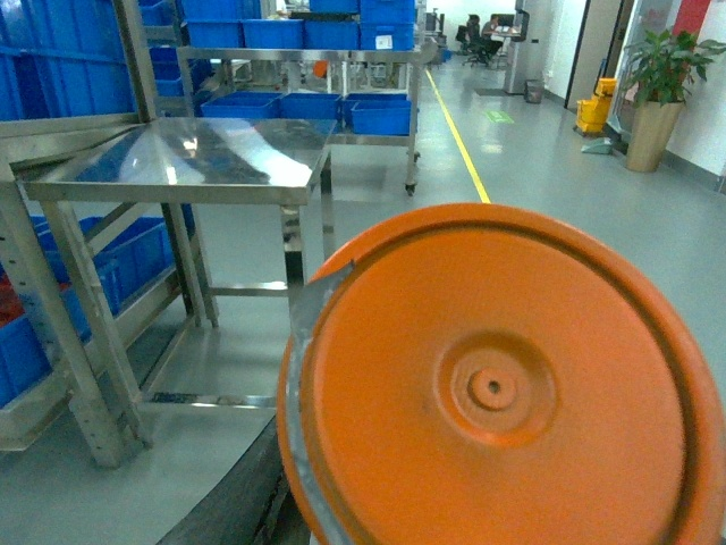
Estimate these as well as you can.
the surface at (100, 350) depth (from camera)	1.077m
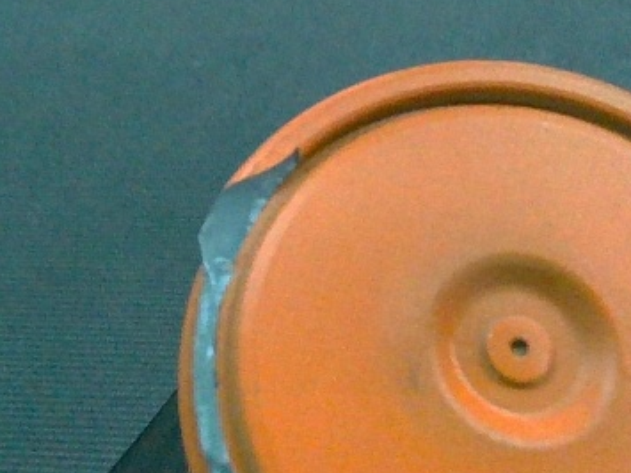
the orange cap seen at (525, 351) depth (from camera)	0.061m
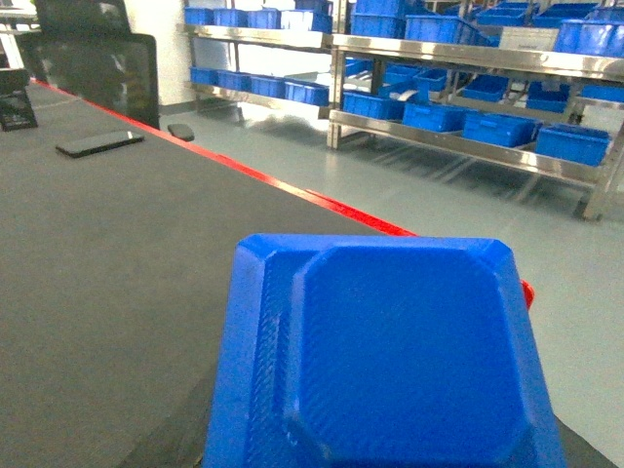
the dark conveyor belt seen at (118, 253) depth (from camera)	0.502m
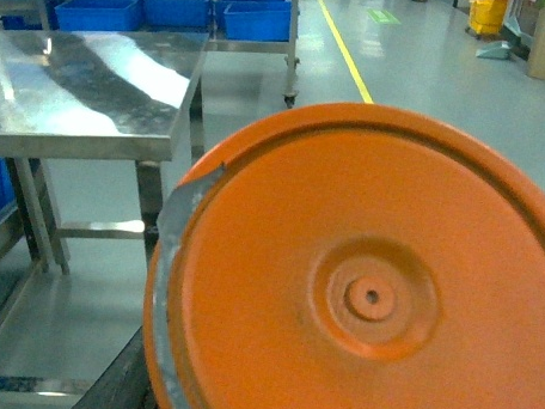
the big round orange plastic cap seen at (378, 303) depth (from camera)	0.082m
